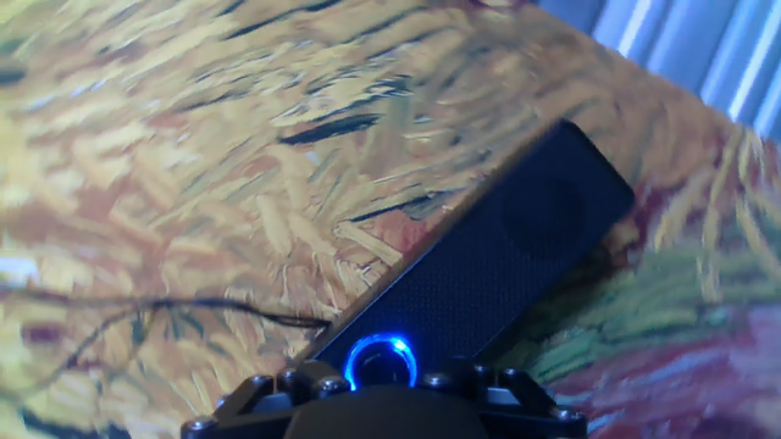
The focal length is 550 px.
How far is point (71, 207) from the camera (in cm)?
32.4
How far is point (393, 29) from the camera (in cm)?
33.7
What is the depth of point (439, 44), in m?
0.34
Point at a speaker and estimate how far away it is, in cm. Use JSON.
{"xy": [441, 309], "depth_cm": 27.7}
